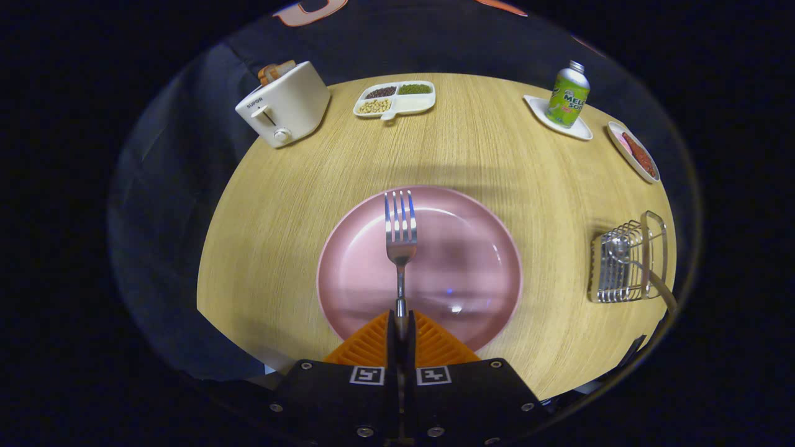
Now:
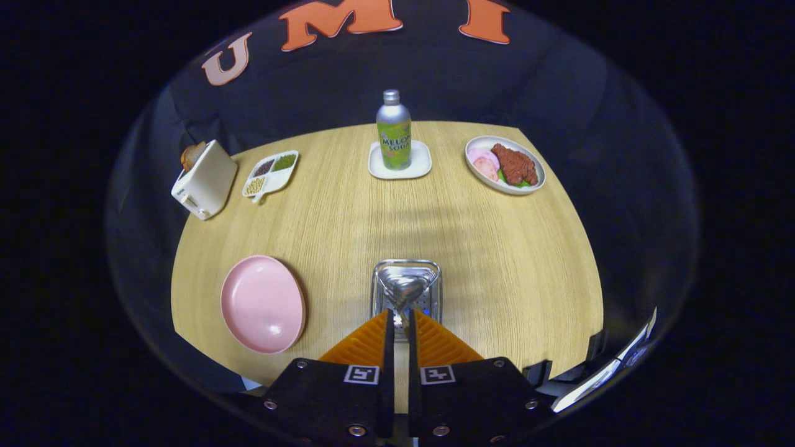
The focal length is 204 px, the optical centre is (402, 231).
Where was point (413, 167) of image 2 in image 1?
[575, 129]
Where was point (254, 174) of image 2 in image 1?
[368, 96]
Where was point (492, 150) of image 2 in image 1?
[623, 136]
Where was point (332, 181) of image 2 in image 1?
[497, 117]
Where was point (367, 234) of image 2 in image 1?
[565, 183]
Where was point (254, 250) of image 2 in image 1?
[389, 179]
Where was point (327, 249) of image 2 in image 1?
[523, 191]
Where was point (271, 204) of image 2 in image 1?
[409, 127]
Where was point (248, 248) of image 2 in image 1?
[374, 177]
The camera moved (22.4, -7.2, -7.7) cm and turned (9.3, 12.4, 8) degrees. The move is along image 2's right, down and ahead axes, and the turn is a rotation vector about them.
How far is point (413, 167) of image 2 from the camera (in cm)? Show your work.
Same point in image 1: (575, 129)
Lens distortion: too large to triangulate
Depth by eye ≈ 41.4 cm
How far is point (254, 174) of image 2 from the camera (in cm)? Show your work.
Same point in image 1: (368, 96)
Lens distortion: too large to triangulate
Depth by eye ≈ 44.8 cm
